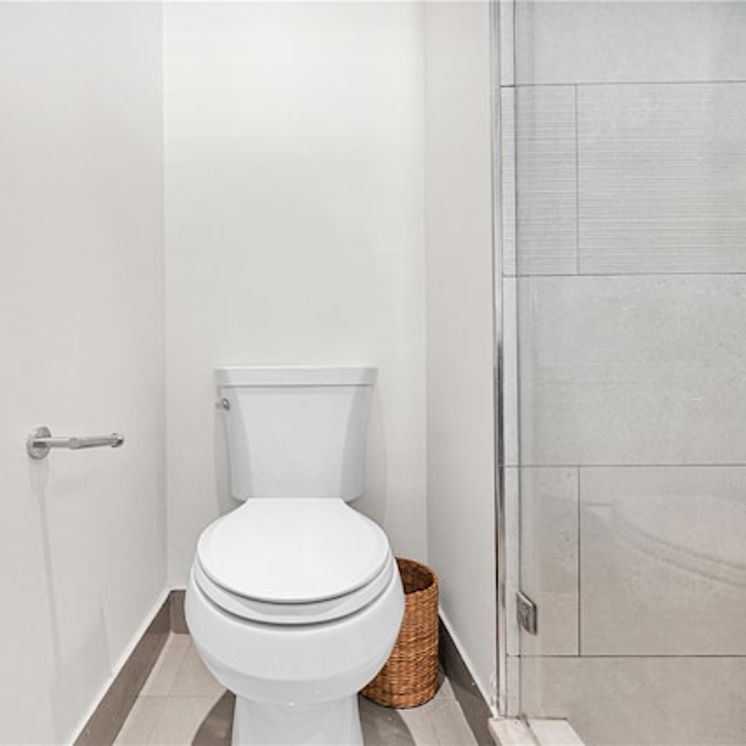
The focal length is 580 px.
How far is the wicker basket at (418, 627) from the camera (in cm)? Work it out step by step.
Endpoints: (427, 566), (390, 709)
True size ≈ 32.6 cm
Size in pixels = √((427 − 390)² + (709 − 566)²) = 148 px
Distance = focal length × true size / size in pixels = 580 × 32.6 / 148 = 127.8 cm
